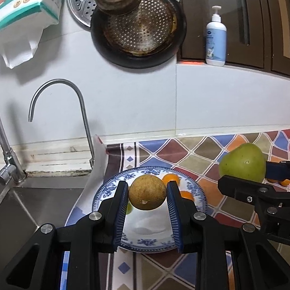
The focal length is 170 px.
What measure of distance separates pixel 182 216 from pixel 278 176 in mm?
128

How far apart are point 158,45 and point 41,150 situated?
17.62 inches

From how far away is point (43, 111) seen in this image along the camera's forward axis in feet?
1.318

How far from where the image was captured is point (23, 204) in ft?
1.048

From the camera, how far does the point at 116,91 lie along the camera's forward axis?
15.67 inches

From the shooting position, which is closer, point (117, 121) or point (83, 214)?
point (83, 214)

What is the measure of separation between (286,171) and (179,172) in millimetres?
259

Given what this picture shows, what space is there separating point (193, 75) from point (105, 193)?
35.5 centimetres

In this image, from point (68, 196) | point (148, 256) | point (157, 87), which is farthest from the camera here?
point (157, 87)

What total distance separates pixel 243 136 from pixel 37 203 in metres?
0.617

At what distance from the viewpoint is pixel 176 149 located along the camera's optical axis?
1.480 feet

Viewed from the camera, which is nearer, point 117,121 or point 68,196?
point 68,196

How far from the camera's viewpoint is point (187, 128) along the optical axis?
18.26 inches

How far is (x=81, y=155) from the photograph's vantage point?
17.97 inches

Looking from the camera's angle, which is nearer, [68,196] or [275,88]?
[68,196]

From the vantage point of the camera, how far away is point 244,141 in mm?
450

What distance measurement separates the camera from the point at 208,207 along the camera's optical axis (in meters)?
0.283

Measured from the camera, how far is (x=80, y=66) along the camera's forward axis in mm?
358

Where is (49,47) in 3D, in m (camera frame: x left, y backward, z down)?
(0.247, -0.320, -0.250)

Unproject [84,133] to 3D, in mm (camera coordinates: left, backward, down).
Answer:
(171, -446, -31)

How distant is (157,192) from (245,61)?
563 millimetres

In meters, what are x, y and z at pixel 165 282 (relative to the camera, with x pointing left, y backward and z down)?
(-0.028, -0.166, 0.190)

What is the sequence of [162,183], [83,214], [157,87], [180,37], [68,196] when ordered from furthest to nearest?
[157,87] > [68,196] > [180,37] > [83,214] > [162,183]
